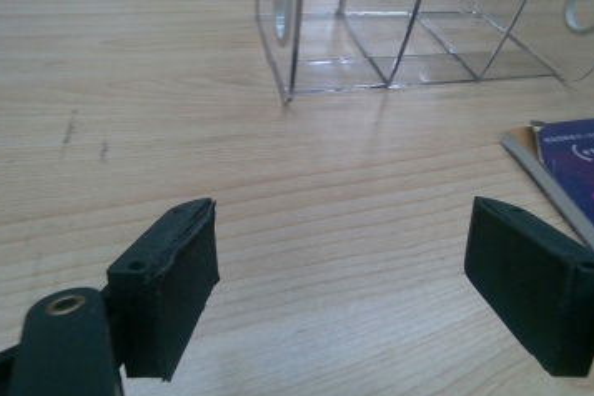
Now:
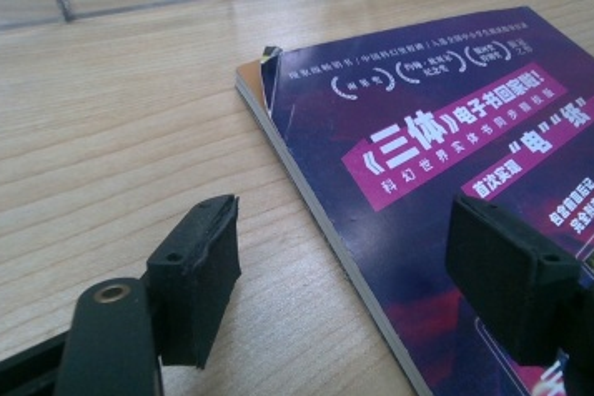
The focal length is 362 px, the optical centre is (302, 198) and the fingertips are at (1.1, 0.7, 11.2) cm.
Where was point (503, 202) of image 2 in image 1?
out of view
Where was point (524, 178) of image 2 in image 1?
out of view
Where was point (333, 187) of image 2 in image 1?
[591, 210]
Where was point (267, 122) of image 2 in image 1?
[536, 166]
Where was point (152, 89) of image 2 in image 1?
[450, 135]
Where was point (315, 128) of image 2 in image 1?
[570, 175]
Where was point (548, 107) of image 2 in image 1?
out of view
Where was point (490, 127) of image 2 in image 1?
out of view
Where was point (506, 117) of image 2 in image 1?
out of view
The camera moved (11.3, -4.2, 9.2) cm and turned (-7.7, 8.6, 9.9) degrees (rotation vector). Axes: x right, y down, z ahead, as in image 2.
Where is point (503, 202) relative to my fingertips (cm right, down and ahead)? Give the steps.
Match in image 1: out of view, so can't triangulate
Depth ~ 13.1 cm
Right of the camera = (x - centre x) * depth / focal length = (503 - 302) * 13.1 / 362 = 7.3 cm
Down from the camera = (y - centre y) * depth / focal length = (202 - 198) * 13.1 / 362 = 0.1 cm
From the fingertips = (right, down, depth) - fingertips = (7.3, 0.1, 13.1) - (1.1, 0.7, 11.2) = (6.2, -0.6, 1.9) cm
If I closed now, would that point be between the fingertips? no
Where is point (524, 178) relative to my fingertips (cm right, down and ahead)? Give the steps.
Match in image 1: out of view, so can't triangulate
Depth ~ 13.8 cm
Right of the camera = (x - centre x) * depth / focal length = (524 - 302) * 13.8 / 362 = 8.5 cm
Down from the camera = (y - centre y) * depth / focal length = (178 - 198) * 13.8 / 362 = -0.8 cm
From the fingertips = (right, down, depth) - fingertips = (8.5, -0.8, 13.8) - (1.1, 0.7, 11.2) = (7.4, -1.5, 2.6) cm
If I closed now, would that point be between the fingertips? no
